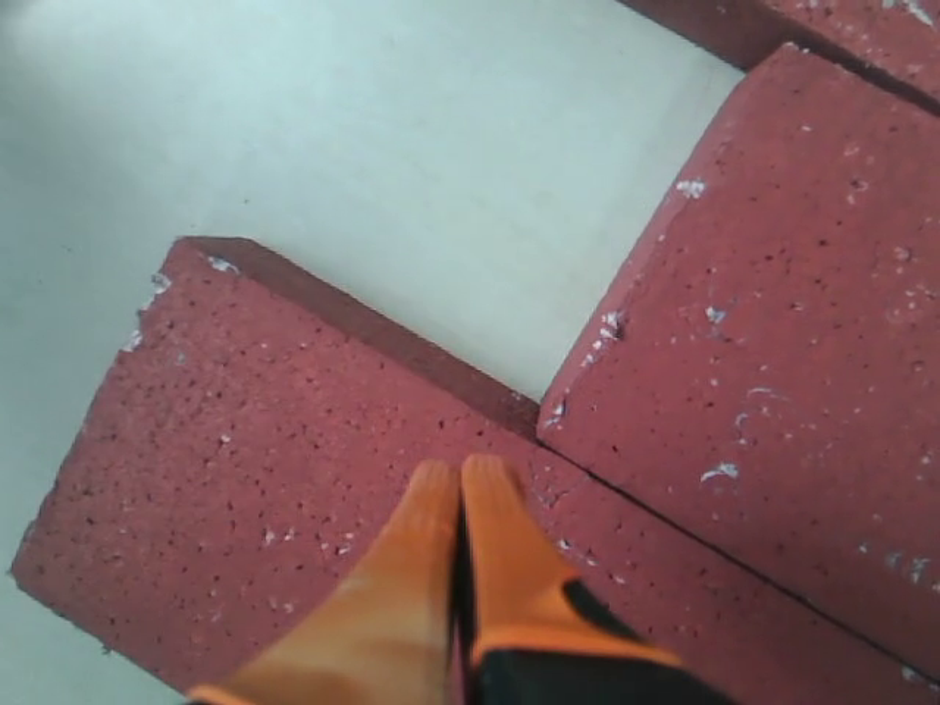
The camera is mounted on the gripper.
> In order to align with the brick @ (x=749, y=381), should the arm translate left or right?
right
> would 2 inches of forward travel leave the gripper short of the brick @ (x=749, y=381)
yes
